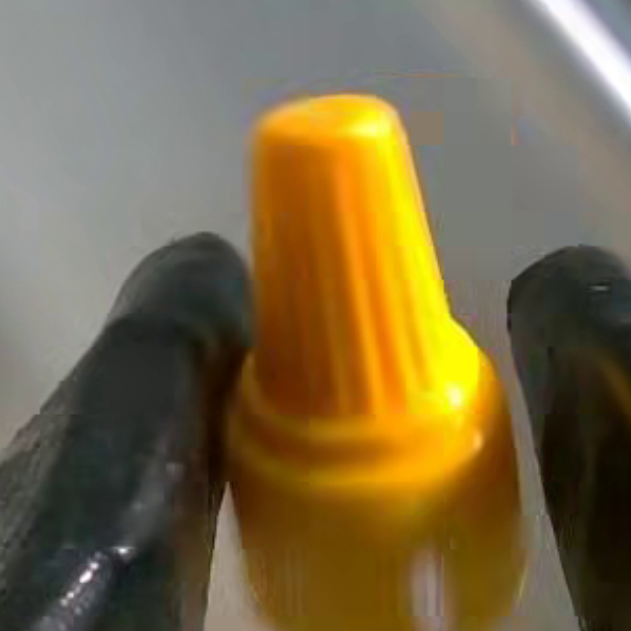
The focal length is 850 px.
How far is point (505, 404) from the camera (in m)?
0.082
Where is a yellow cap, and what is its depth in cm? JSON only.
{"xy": [373, 455], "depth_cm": 7.3}
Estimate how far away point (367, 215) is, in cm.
7.2
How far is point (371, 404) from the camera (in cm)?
7.3
